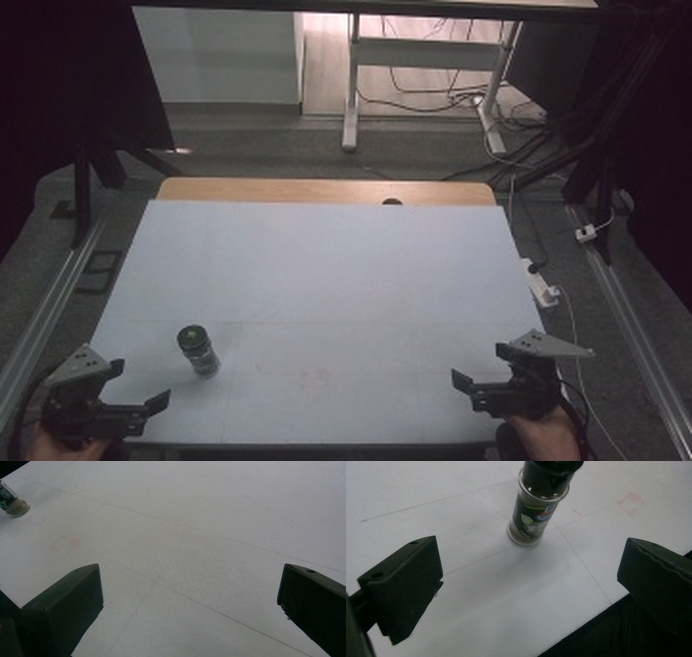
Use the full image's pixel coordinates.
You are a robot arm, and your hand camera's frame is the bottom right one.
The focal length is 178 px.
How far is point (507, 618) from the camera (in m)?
0.165
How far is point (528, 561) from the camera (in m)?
0.193
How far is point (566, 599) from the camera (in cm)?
18.3
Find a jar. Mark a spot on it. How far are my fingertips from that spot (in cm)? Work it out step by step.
Where the fingertips would meet: pixel (526, 551), depth ≈ 10.8 cm
Jar: pixel (538, 506), depth ≈ 14.5 cm
Forward = object depth - fingertip depth = 14.5 - 10.8 = 3.7 cm
Right of the fingertips ≈ 1.1 cm
Down from the fingertips ≈ -3.9 cm
Distance = √(forward² + right² + down²) = √(3.7² + 1.1² + (-3.9)²) = 5.5 cm
